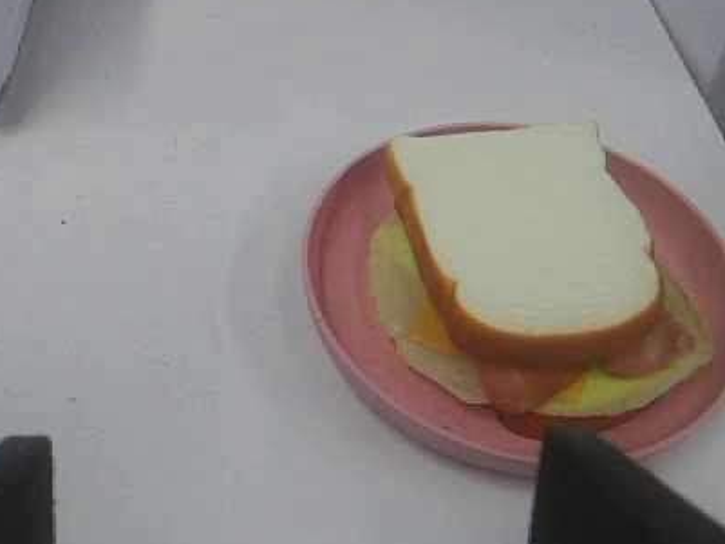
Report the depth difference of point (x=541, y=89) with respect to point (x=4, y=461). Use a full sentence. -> The extra depth of point (x=541, y=89) over point (x=4, y=461) is 18.7 inches.
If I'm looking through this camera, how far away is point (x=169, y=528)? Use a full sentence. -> The image puts point (x=169, y=528) at a depth of 14.4 inches.
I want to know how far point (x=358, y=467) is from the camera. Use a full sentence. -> In this image, the depth of point (x=358, y=467) is roughly 15.5 inches.
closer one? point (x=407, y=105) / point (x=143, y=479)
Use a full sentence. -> Of point (x=407, y=105) and point (x=143, y=479), the lower depth value goes to point (x=143, y=479).
